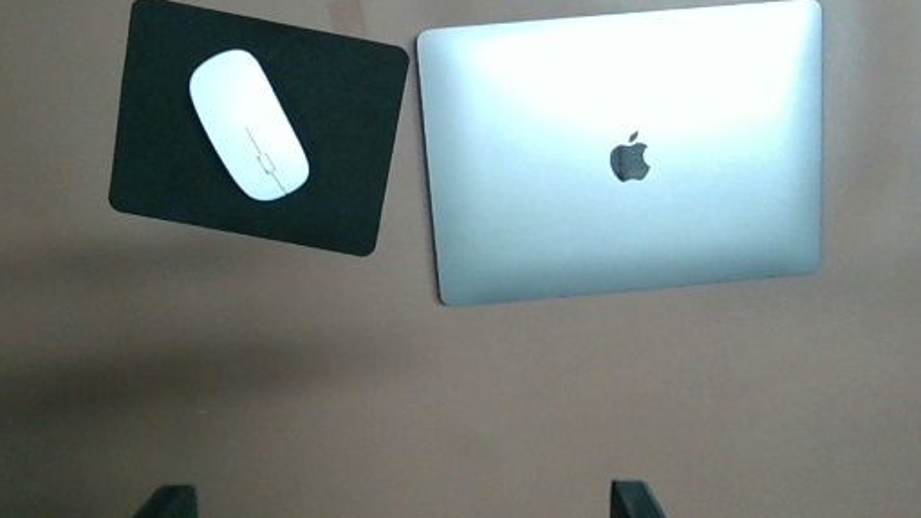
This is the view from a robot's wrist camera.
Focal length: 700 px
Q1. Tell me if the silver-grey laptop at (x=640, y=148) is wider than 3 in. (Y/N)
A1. Y.

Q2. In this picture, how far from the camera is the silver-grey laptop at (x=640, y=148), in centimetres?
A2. About 53.2 cm.

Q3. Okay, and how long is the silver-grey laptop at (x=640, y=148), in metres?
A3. About 0.303 m.

